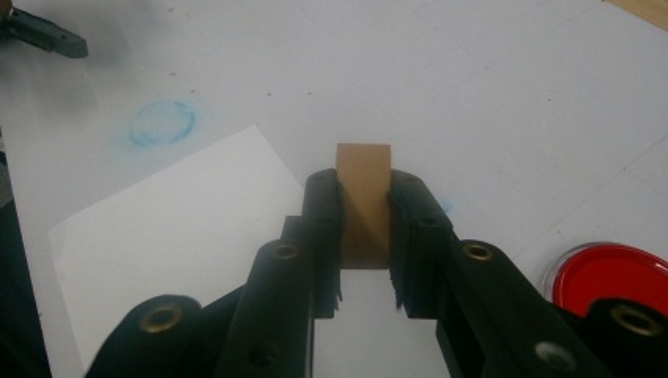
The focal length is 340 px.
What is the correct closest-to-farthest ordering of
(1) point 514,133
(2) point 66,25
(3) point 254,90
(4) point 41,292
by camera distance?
1. (4) point 41,292
2. (1) point 514,133
3. (3) point 254,90
4. (2) point 66,25

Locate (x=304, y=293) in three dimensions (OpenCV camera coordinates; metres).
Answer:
(-0.005, 0.019, 0.061)

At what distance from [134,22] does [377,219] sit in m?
0.337

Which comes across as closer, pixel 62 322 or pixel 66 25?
pixel 62 322

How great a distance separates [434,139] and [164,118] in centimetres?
19.8

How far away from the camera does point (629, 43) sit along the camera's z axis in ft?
0.931

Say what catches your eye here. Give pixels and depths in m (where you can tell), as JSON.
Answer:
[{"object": "small tan wooden block", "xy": [363, 202], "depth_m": 0.100}, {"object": "clear case", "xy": [608, 276]}]

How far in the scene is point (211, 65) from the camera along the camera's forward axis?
28.4cm

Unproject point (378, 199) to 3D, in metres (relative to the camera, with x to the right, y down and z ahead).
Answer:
(0.013, 0.003, 0.100)

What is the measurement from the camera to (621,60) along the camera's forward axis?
27.3 cm

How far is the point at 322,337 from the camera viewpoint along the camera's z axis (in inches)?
6.94

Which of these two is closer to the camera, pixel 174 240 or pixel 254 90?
pixel 174 240

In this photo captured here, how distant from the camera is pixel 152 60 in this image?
0.950 ft

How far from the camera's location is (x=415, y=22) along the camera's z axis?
304 mm

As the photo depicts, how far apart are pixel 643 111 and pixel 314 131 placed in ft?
0.785

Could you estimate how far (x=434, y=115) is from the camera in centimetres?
24.9

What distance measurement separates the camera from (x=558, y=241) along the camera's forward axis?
7.83 inches

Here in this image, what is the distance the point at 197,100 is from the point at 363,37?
14.8cm
